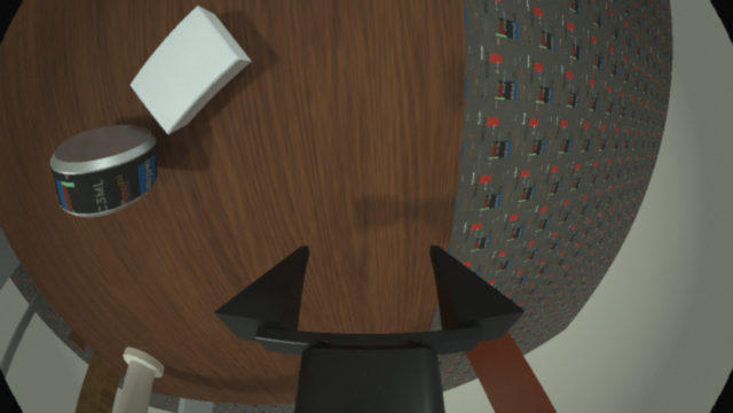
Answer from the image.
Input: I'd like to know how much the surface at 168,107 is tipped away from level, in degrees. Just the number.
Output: 0
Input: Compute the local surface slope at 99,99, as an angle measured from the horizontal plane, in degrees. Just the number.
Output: 0
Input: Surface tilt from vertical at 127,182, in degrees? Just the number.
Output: 25
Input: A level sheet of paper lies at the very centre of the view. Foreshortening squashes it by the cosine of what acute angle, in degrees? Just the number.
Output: 33
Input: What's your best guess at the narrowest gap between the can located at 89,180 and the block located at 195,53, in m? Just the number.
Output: 0.014
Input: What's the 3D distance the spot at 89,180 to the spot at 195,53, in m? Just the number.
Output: 0.092
